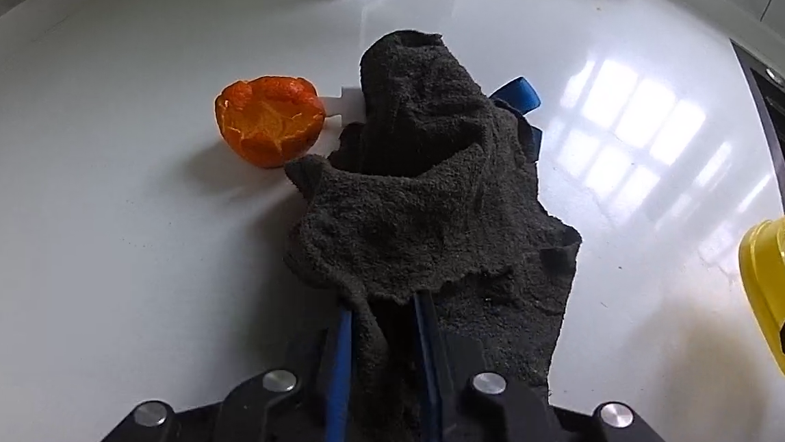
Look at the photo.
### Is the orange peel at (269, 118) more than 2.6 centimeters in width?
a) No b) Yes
b

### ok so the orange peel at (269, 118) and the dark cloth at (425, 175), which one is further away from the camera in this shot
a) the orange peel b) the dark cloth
a

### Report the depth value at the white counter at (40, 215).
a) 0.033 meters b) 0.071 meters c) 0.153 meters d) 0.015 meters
c

